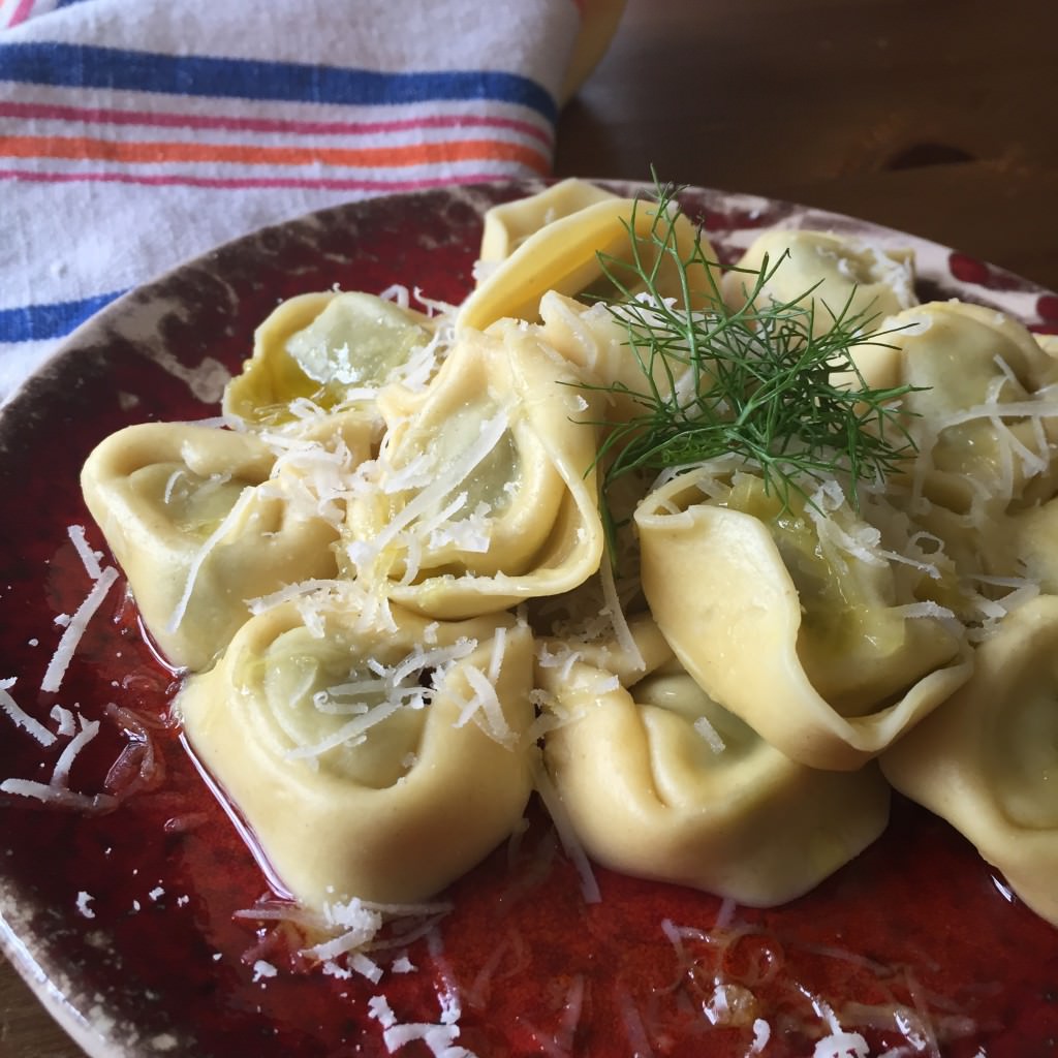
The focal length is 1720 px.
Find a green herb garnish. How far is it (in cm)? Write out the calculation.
Position in the image: (741, 378)
Edge pixels: (601, 299), (902, 460)
Size in the image = √((902 - 601)² + (460 - 299)²) = 341 px
Actual size ≈ 4.3 cm
Depth = focal length · actual size / size in the image = 1720 · 4.3 / 341 = 21.7 cm
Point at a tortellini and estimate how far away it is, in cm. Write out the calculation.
Position in the image: (367, 746)
Edge pixels: (183, 720), (529, 765)
Size in the image = √((529 - 183)² + (765 - 720)²) = 349 px
Actual size ≈ 4.2 cm
Depth = focal length · actual size / size in the image = 1720 · 4.2 / 349 = 20.7 cm
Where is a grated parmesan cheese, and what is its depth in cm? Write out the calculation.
Position in the image: (76, 630)
Edge pixels: (43, 690), (112, 566)
Size in the image = √((112 - 43)² + (690 - 566)²) = 142 px
Actual size ≈ 1.8 cm
Depth = focal length · actual size / size in the image = 1720 · 1.8 / 142 = 21.8 cm
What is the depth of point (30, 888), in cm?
19.9
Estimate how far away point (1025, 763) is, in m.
0.209
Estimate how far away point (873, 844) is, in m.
0.214
